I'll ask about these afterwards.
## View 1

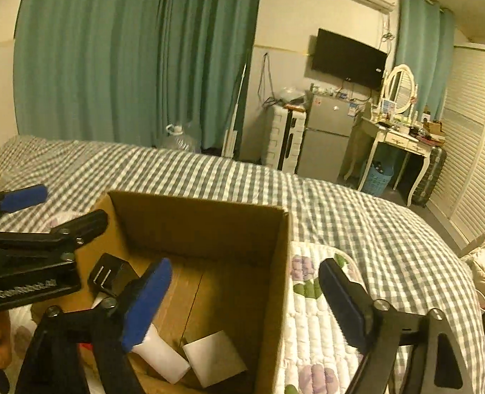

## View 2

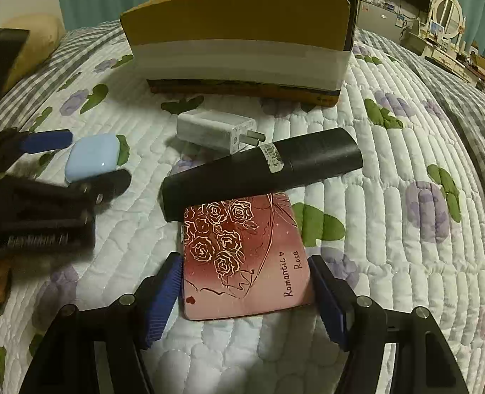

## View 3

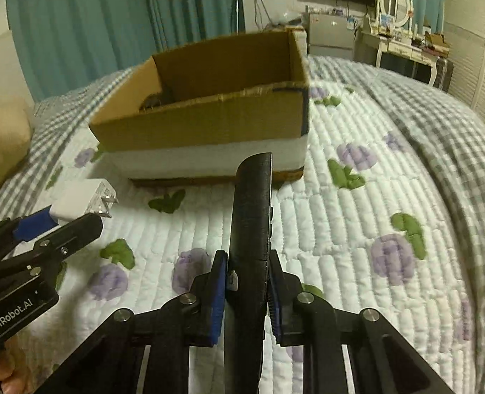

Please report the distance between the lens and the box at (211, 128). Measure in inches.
6.8
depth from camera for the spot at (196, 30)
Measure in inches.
66.5
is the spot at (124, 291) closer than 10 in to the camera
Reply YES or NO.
YES
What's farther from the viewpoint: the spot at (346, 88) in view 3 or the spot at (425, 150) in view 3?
spot at (346, 88) in view 3
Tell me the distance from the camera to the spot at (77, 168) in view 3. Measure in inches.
10.5
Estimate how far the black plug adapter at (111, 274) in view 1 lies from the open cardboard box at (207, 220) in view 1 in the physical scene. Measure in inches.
5.0
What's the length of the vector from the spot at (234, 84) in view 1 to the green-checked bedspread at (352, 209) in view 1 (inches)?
75.7
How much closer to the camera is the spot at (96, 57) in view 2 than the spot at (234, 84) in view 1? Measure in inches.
66.1
